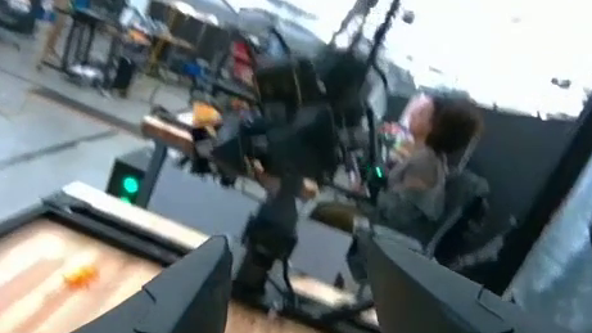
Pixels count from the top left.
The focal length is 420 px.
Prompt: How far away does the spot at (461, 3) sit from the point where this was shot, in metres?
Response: Depth: 4.56 m.

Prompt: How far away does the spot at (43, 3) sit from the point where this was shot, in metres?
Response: Depth: 5.30 m.

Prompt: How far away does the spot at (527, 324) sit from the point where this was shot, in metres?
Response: Depth: 0.06 m.

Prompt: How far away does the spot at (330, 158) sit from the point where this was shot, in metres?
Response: Depth: 0.38 m.

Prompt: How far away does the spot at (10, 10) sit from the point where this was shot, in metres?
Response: Depth: 5.16 m.

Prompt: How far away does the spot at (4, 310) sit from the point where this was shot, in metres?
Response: Depth: 0.45 m.

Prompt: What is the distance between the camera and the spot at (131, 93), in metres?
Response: The camera is 5.55 m from the spot at (131, 93).

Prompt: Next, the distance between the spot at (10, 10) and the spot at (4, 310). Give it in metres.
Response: Roughly 6.17 m in a straight line.

